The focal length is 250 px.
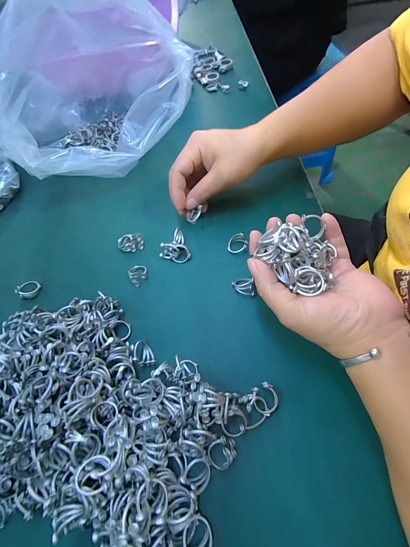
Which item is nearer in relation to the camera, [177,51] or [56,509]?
[56,509]

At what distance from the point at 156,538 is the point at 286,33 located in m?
1.066

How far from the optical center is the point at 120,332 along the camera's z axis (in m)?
0.254

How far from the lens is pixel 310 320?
18.0 cm

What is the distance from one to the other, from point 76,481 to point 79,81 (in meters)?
0.498

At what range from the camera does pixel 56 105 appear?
40.3cm

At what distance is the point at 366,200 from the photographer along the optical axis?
116.9 cm

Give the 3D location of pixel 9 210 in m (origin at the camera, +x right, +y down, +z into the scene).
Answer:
(-0.288, -0.092, 0.370)

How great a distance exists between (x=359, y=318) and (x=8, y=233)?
1.404ft

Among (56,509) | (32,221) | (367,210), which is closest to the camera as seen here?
(56,509)

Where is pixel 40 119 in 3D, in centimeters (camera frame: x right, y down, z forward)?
(-25.8, -24.2, 39.5)

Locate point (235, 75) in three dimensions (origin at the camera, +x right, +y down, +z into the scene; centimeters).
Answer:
(5.6, -36.8, 46.7)

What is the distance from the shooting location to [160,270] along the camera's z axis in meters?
0.287

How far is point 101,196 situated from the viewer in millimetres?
366

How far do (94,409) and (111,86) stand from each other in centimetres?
44.6

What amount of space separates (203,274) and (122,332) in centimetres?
10.5

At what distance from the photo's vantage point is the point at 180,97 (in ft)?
0.997

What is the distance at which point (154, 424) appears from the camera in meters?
0.186

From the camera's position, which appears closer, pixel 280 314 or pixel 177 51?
pixel 280 314

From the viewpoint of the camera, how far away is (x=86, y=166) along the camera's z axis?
0.986 ft

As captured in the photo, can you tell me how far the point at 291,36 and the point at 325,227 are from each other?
0.849 metres

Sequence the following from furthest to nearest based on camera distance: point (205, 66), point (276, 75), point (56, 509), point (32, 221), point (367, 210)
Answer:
point (367, 210)
point (276, 75)
point (205, 66)
point (32, 221)
point (56, 509)

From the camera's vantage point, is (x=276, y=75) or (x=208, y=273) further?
(x=276, y=75)
